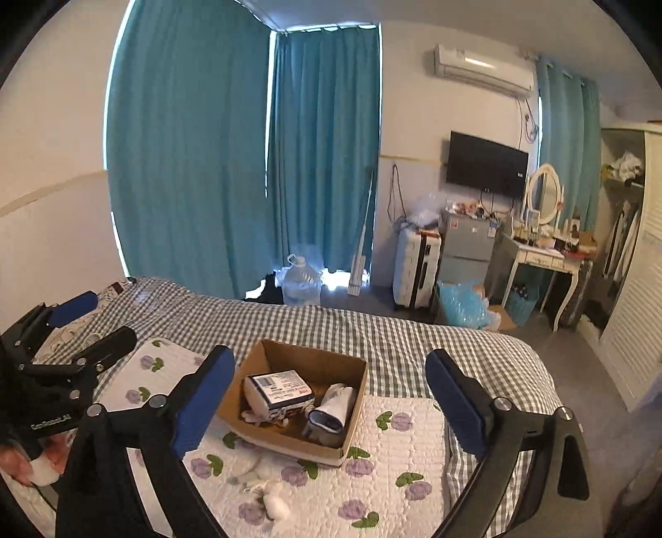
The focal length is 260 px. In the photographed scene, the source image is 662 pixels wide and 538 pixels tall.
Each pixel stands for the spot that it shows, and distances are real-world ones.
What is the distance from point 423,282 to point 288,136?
1.625m

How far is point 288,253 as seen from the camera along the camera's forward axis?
2.355 m

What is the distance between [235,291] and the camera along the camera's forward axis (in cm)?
178.3

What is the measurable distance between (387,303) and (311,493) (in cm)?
178.6

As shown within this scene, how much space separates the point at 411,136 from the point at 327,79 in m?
0.869

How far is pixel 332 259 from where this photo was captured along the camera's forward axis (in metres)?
2.320

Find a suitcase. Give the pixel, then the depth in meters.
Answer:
(416, 269), 1.741 meters

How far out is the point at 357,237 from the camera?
2182mm

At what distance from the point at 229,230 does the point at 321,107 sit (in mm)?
1266

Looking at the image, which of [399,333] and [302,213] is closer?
[399,333]

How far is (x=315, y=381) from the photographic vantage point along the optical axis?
1.636ft

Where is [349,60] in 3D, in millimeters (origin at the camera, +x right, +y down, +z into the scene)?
(164, -1817, 1556)

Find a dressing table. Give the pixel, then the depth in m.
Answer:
(542, 260), 1.420 m

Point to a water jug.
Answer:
(301, 282)

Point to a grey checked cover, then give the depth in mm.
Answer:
[373,330], 661 mm

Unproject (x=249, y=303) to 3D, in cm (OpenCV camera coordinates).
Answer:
(-25.2, 8.0, 77.1)

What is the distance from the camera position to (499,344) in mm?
590

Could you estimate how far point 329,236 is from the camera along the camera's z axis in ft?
7.350

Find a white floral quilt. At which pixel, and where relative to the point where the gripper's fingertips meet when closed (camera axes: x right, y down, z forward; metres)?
(413,433), offset (0.158, 0.261, 0.274)

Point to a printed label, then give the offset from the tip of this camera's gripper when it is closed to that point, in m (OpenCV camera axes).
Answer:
(280, 389), offset (-0.089, 0.161, 0.287)

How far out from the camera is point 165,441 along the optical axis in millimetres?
53

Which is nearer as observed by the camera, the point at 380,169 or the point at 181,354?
the point at 181,354

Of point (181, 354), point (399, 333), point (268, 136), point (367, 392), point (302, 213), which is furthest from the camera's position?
point (302, 213)
